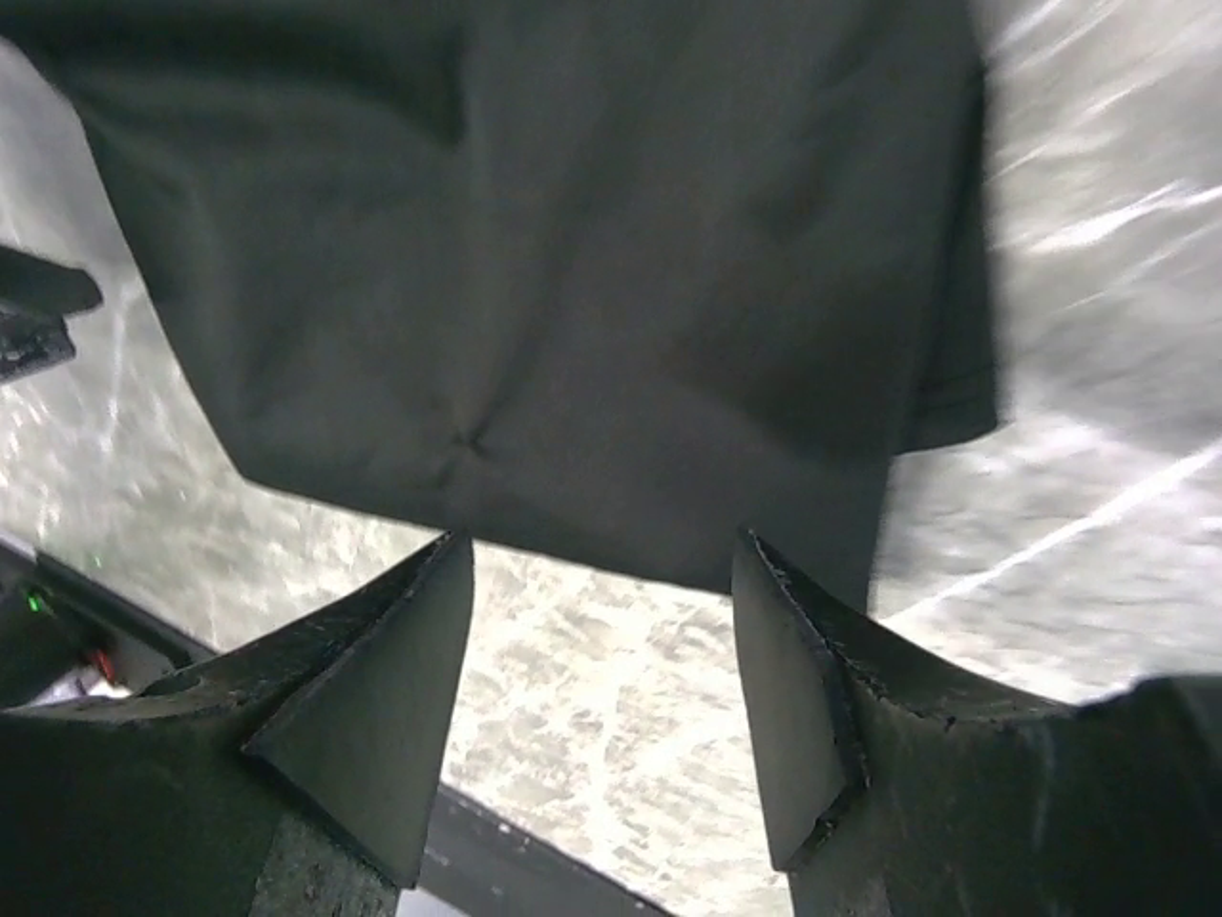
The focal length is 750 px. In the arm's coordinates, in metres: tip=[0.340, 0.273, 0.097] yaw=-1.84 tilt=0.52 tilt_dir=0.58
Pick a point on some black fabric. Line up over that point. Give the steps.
Black fabric: pixel (592, 281)
Where the gripper would land: (716, 395)
Error right in the picture ≈ -0.036 m
Error up in the picture ≈ 0.028 m
Picture right, in the arm's axes = (cos(yaw), sin(yaw)) = (cos(-1.84), sin(-1.84)) = (-0.266, -0.964)
Picture up, in the arm's axes = (-sin(yaw), cos(yaw)) = (0.964, -0.266)
Move = error right × picture right + error up × picture up = -0.036 × (-0.266, -0.964) + 0.028 × (0.964, -0.266) = (0.037, 0.027) m
Goal = tip + move = (0.340, 0.273) + (0.037, 0.027) = (0.377, 0.300) m
Distance to move = √(0.037² + 0.027²) = 0.046 m
Lined up before moving (within 0.02 m)? 0.046 ≥ 0.02, so no
